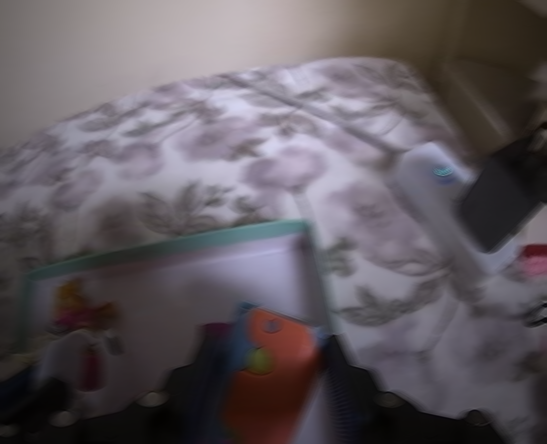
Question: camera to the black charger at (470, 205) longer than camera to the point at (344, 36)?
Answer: No.

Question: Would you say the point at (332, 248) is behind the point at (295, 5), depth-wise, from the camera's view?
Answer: No.

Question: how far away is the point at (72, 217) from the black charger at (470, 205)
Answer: Approx. 33.0 centimeters.

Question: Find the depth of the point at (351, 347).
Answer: Approx. 17.6 centimeters.

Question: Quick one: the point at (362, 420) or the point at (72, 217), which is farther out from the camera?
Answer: The point at (72, 217).

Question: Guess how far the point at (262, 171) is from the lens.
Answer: Approx. 25.5 centimeters.

